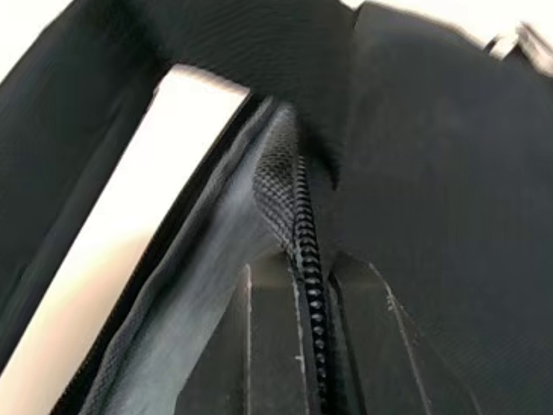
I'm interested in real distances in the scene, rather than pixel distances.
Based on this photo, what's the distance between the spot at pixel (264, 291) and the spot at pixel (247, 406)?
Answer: 0.7 in
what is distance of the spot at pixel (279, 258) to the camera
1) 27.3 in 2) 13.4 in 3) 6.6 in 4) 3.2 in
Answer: 4
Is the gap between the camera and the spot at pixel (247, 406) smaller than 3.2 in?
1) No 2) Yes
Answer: 2
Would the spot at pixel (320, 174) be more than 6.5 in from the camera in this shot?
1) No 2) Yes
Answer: 1
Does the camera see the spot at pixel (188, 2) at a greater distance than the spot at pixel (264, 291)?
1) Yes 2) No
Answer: 1
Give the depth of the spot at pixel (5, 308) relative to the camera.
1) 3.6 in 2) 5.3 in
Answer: 1
